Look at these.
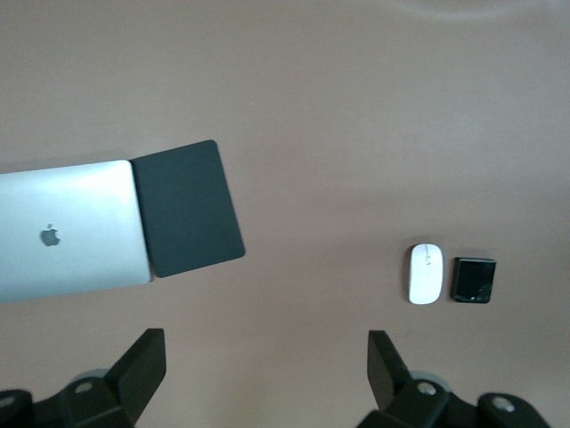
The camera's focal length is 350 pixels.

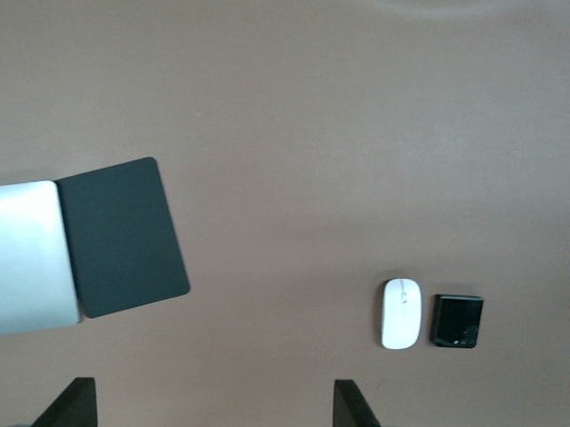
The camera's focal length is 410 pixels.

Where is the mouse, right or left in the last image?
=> right
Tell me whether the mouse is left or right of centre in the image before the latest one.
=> right
